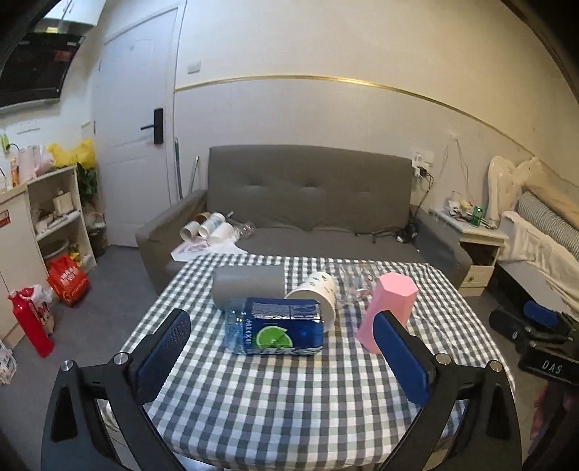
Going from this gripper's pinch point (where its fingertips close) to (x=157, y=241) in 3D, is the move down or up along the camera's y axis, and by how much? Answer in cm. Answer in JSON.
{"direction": "up", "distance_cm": 6.5}

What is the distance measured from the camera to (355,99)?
1.021 meters

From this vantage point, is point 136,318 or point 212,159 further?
point 212,159

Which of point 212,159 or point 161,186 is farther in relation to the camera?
point 161,186

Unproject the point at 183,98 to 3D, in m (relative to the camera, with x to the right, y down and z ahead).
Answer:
(-0.630, -0.960, 1.096)

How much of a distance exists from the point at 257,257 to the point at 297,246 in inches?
21.12

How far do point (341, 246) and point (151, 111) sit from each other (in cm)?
150.9

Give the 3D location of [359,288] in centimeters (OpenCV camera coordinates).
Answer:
(13.2, 6.9, 35.9)

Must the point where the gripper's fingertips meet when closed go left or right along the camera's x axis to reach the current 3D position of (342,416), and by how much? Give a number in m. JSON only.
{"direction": "right", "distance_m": 0.065}

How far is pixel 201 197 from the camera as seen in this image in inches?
47.67

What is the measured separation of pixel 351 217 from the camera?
1.165 meters

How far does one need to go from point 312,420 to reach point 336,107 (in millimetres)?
1343

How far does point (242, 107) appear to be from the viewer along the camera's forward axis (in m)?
1.110

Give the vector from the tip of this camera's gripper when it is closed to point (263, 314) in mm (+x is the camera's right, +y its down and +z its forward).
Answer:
(-19, 38, 106)

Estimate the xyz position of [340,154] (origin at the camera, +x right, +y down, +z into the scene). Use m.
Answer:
(0.319, -0.502, 1.094)

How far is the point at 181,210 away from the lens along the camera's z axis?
1.029 metres

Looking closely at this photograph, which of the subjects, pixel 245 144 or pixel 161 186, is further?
pixel 161 186

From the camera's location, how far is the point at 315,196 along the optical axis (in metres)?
1.163

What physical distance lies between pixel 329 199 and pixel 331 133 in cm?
39.2

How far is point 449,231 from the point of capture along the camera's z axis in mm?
1016

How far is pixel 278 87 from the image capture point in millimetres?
1041

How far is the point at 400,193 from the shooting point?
1.106 m

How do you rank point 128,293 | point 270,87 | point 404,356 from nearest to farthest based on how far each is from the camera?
1. point 404,356
2. point 270,87
3. point 128,293

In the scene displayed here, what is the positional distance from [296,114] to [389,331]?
1291 mm

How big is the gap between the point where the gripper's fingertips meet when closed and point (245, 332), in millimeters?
120

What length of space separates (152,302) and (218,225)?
58.6 centimetres

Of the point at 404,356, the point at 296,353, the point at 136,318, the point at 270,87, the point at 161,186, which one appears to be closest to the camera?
the point at 404,356
